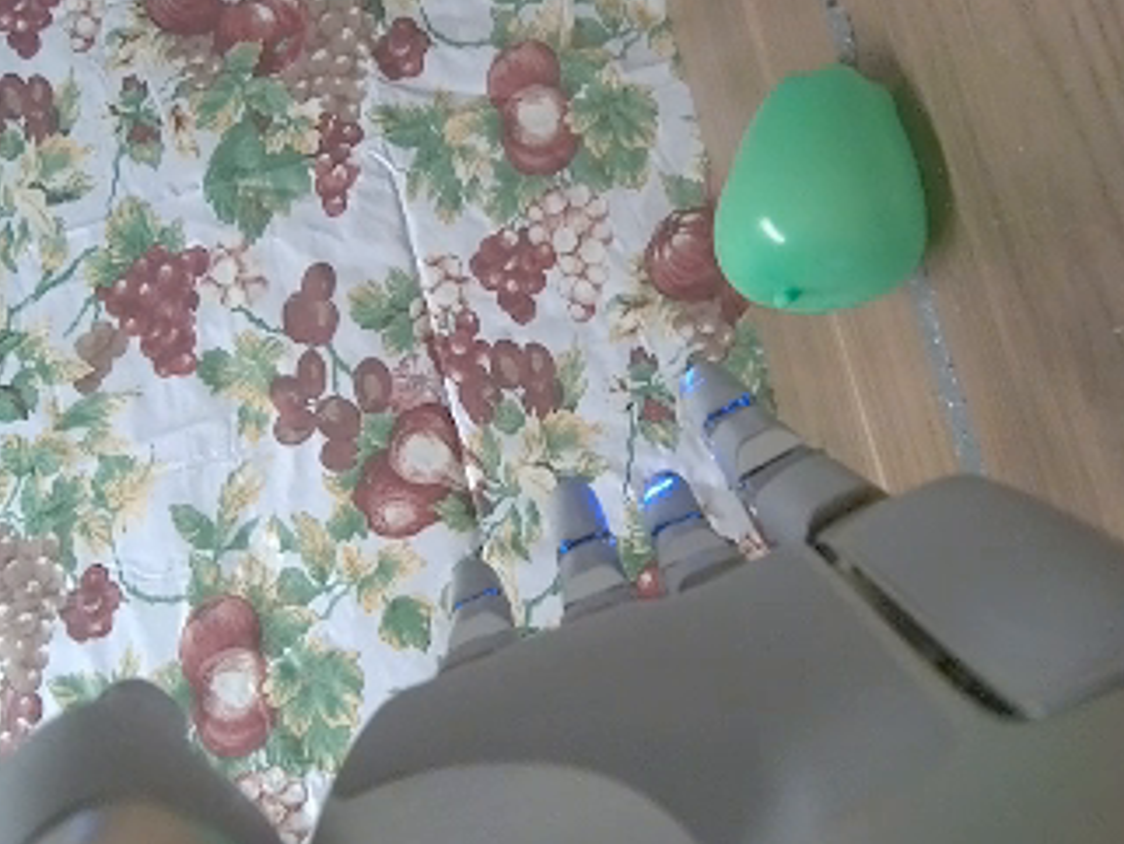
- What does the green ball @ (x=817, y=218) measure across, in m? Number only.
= 0.062
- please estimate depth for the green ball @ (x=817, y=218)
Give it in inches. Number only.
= 9.6
